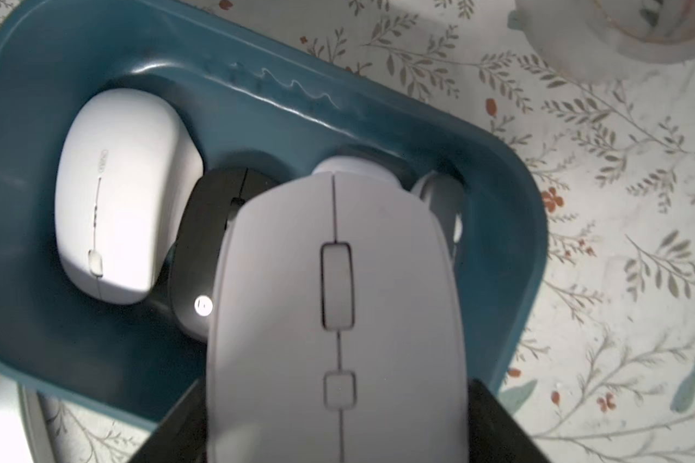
Question: What's the overall length of the white mouse at pixel (131,161)? Measure in cm. Tell me briefly.
Answer: I make the white mouse at pixel (131,161) about 11 centimeters.

